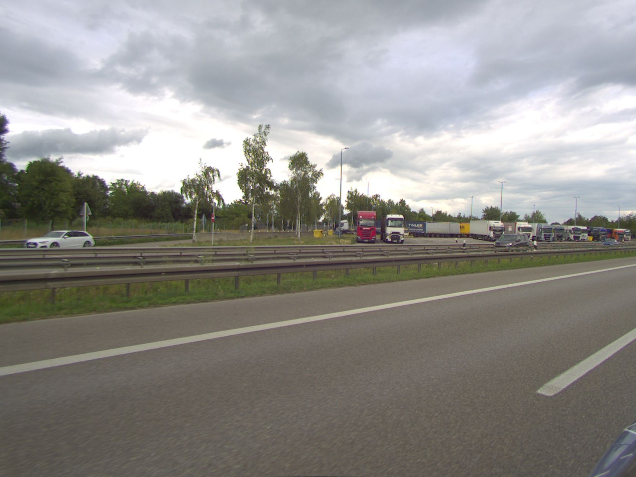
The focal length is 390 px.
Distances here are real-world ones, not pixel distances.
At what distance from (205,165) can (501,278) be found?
27.2m

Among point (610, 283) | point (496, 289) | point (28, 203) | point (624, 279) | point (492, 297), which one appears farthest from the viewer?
point (28, 203)

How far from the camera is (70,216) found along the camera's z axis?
152ft

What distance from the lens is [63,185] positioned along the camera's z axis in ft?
127

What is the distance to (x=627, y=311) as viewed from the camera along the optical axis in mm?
7790

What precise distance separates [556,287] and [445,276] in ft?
12.6

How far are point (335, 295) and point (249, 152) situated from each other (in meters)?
30.6

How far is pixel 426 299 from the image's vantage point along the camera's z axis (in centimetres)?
915

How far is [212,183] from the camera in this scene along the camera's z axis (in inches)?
1389

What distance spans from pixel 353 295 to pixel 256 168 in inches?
1188

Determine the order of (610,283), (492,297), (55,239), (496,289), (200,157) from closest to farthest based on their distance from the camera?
(492,297) → (496,289) → (610,283) → (55,239) → (200,157)

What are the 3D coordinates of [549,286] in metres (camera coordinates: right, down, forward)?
(6.82, 1.36, 11.61)

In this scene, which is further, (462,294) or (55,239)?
(55,239)

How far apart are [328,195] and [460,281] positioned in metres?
65.6

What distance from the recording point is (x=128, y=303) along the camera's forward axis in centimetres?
801

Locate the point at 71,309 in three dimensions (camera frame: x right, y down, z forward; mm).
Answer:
(-4553, 1266, 7319)

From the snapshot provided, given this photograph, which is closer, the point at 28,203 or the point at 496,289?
the point at 496,289

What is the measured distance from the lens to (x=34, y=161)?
38773 millimetres

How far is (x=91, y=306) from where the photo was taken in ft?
25.0

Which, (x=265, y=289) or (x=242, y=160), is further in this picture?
(x=242, y=160)

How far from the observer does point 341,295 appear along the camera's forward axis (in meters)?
9.65

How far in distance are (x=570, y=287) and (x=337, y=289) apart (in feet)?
22.5

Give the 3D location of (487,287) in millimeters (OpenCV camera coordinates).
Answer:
(4836, 1345, 11208)
